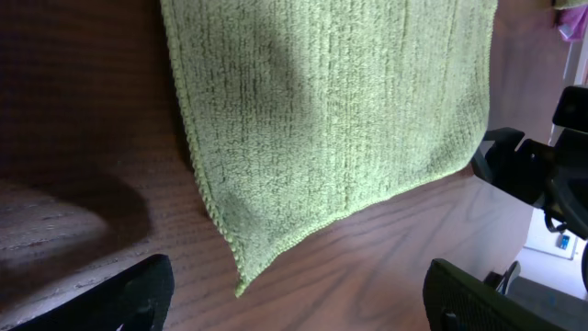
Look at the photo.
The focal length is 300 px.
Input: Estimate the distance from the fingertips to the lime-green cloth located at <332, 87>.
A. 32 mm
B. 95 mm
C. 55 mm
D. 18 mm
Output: B.
